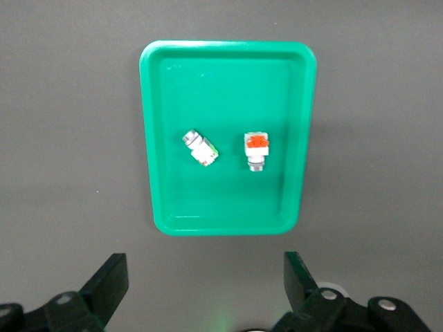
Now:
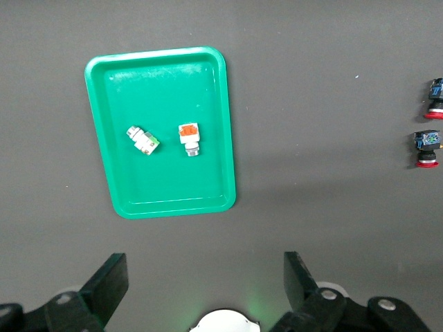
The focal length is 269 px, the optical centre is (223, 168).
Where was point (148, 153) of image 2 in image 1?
[206, 164]
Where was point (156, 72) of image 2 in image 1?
[225, 66]
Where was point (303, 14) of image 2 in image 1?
[417, 12]
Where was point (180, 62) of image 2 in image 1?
[257, 57]
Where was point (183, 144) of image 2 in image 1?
[247, 157]
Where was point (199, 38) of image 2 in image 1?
[285, 30]
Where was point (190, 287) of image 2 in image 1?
[225, 307]
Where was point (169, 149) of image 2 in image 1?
[227, 159]
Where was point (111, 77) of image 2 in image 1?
[168, 67]
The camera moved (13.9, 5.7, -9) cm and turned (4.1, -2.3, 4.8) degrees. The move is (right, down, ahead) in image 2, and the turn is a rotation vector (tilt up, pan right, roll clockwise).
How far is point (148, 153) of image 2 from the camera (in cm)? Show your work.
In image 1: (206, 164)
Lens distortion: small
With the camera's turn undone = (206, 164) rotated by (-4.1, 2.3, -4.8) degrees = (217, 184)
Parallax in x = 217 - 148 = 69 px
Pixels from centre = 217 - 223 = -6 px
Depth = (focal length * move right - pixels from centre * move ahead) / parallax = (269 * 13.9 - (-6) * (-9)) / 69 = (3739.1 - 54) / 69 = 3685.1 / 69 = 53.4 cm
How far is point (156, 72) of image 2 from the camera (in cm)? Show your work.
In image 1: (225, 66)
Lens distortion: small
With the camera's turn undone = (225, 66) rotated by (-4.1, 2.3, -4.8) degrees = (228, 87)
Parallax in x = 228 - 156 = 72 px
Pixels from centre = 228 - 223 = 5 px
Depth = (focal length * move right - pixels from centre * move ahead) / parallax = (269 * 13.9 - 5 * (-9)) / 72 = (3739.1 - (-45)) / 72 = 3784.1 / 72 = 52.6 cm
